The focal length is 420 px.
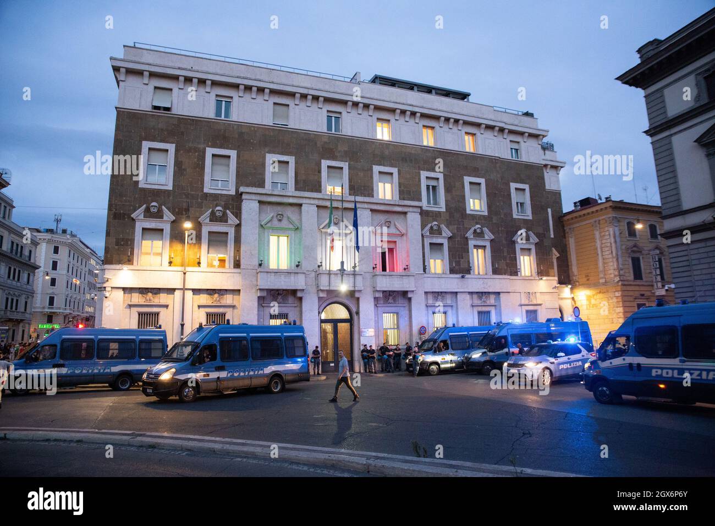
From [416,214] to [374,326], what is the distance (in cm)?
805

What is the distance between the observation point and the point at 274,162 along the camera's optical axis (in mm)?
26172

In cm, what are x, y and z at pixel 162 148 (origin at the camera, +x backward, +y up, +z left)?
(-2433, 660, 1127)

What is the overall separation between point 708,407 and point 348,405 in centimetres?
988

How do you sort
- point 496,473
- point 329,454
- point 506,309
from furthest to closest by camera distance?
point 506,309 > point 329,454 > point 496,473

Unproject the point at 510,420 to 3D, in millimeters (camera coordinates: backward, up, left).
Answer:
(-10016, -3737, -3633)

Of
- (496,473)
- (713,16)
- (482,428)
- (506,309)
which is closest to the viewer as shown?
(496,473)

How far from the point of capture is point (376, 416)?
10.9 metres

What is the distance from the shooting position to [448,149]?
30.6m

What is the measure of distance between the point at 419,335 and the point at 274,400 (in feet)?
46.7

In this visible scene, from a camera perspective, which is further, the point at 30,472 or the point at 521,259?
the point at 521,259

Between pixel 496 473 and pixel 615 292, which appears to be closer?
pixel 496 473

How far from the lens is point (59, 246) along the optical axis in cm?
6888

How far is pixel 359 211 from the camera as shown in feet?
89.0

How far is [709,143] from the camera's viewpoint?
64.3 feet

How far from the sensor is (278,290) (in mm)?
24672

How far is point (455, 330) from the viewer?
24.5 metres

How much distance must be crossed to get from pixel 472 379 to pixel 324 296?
9993 millimetres

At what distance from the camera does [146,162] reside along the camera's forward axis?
23.9 m

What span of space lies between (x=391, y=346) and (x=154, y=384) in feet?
52.2

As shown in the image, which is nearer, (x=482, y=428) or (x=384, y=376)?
(x=482, y=428)

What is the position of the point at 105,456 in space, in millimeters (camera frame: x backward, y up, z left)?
(-7441, -3419, 4459)
